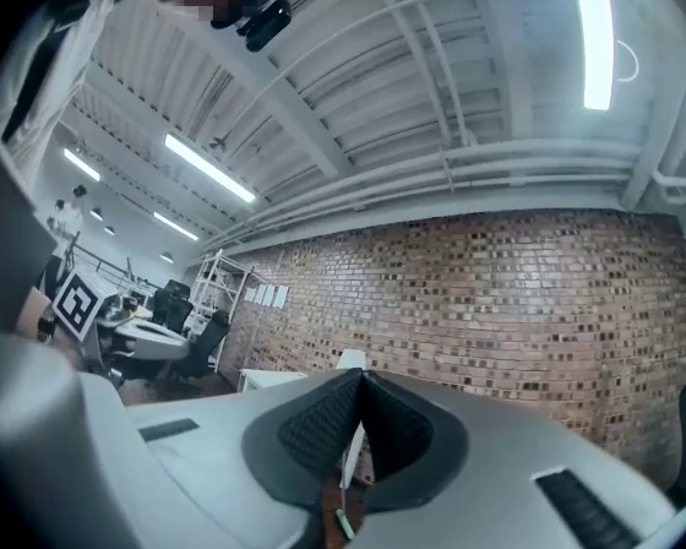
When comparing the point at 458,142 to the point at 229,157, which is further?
the point at 229,157

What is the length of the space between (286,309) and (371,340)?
1159 millimetres

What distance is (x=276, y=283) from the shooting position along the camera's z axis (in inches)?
96.79

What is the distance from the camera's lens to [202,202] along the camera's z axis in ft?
10.802

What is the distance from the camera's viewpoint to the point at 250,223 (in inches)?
114.44

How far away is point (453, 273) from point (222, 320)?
2395 mm

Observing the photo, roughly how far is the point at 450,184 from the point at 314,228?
68.34 inches

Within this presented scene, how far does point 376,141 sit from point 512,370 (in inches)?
82.90

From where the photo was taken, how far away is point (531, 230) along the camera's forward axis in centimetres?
95.3

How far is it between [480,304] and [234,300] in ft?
10.925

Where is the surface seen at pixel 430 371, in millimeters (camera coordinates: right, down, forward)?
(569, 650, 1049)

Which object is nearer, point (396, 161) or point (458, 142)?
point (458, 142)

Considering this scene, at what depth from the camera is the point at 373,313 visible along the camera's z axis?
1477 millimetres

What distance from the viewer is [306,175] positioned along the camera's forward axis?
214.3 centimetres

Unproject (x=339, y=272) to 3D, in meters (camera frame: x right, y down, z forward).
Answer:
(-0.032, -0.019, 1.874)

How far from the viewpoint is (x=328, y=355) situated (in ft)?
5.069

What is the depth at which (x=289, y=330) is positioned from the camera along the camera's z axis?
1.949m

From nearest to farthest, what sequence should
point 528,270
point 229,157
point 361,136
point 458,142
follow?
point 528,270
point 458,142
point 361,136
point 229,157

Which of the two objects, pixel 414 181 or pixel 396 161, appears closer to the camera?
pixel 414 181

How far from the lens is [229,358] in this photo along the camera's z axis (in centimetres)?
247.3

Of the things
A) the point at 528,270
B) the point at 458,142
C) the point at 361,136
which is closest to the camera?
the point at 528,270

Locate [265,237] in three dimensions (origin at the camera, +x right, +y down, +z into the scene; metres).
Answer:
(-1.454, -0.693, 3.307)

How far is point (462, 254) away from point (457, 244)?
0.099 meters
